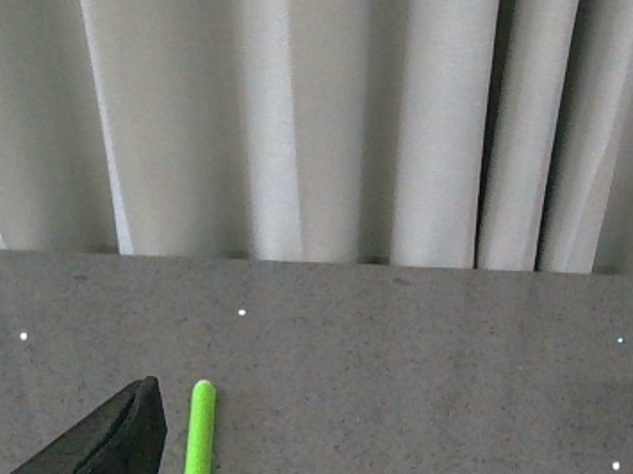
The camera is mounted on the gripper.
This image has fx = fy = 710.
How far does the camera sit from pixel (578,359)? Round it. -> Roughly 21 inches
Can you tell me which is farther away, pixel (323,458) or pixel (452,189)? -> Pixel (452,189)
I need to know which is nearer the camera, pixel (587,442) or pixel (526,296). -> Pixel (587,442)
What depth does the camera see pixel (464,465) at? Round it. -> Roughly 18 inches
